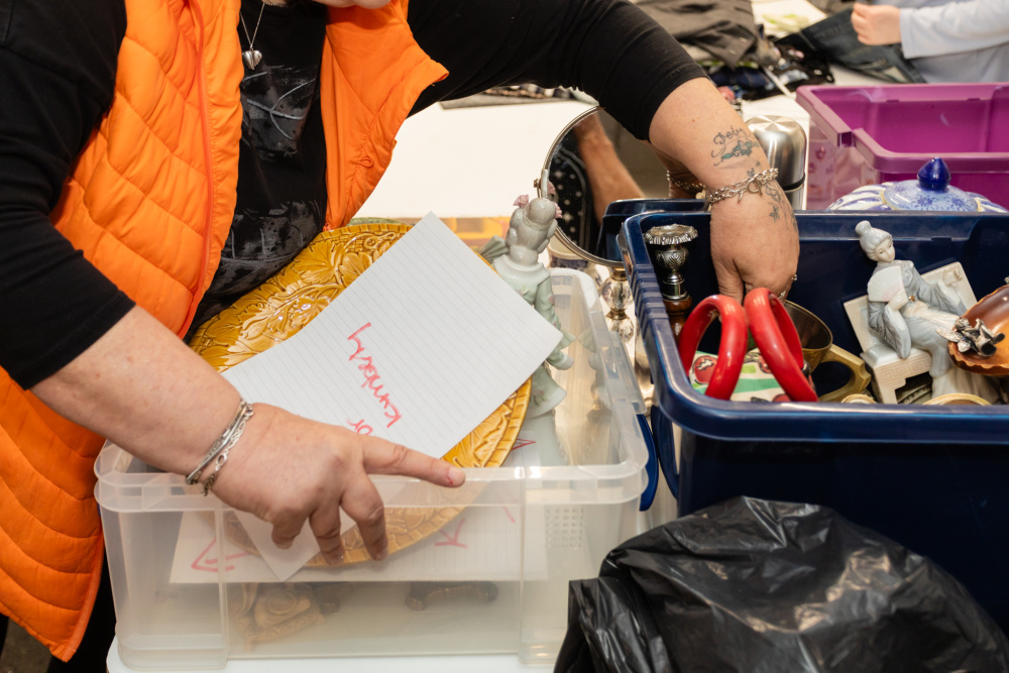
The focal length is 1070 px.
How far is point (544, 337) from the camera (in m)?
0.866
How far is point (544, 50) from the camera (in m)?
1.074
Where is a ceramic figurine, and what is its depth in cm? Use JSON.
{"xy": [533, 287], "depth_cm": 90.6}
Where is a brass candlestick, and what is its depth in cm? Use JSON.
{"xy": [671, 268], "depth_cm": 94.1}
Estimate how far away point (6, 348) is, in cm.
67.2
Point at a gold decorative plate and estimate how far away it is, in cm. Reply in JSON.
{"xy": [305, 306], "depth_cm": 94.6}
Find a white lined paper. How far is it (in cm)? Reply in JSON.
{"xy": [409, 347], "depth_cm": 87.6}
